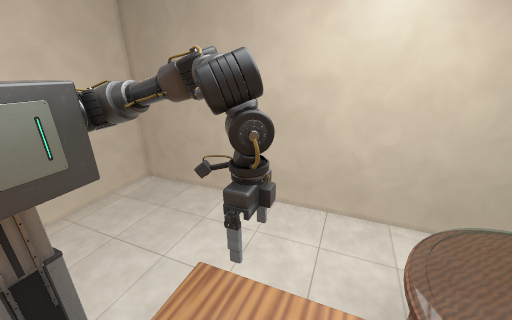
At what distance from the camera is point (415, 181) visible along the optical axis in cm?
210.0

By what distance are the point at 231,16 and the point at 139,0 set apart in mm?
1175

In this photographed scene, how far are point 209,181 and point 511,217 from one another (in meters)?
2.981

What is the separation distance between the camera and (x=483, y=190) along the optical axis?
6.309 feet

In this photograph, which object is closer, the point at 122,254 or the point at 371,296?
the point at 371,296

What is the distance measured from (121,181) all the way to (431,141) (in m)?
3.487

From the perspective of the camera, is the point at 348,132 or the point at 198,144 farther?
the point at 198,144

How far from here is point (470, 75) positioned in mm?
1714

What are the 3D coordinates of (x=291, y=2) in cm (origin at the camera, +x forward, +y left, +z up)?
(200.4, -30.9, 137.1)

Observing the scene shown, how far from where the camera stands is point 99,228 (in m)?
2.306

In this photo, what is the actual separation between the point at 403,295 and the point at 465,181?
112.4 cm

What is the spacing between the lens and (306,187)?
2.546 meters

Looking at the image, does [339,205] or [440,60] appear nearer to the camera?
[440,60]

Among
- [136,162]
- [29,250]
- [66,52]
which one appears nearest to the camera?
[29,250]

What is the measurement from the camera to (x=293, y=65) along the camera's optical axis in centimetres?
217.1

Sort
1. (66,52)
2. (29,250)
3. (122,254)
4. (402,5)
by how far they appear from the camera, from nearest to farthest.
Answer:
(29,250)
(402,5)
(122,254)
(66,52)

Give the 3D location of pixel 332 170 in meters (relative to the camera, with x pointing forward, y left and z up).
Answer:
(2.367, -0.786, -0.108)

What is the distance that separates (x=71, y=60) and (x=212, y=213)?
2139mm

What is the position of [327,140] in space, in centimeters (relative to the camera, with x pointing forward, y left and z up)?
(228.4, -70.9, 19.3)

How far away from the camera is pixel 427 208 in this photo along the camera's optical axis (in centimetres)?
213.8

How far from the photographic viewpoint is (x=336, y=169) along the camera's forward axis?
2.347 meters

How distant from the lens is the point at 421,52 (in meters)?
1.779

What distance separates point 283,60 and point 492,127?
1.753 metres
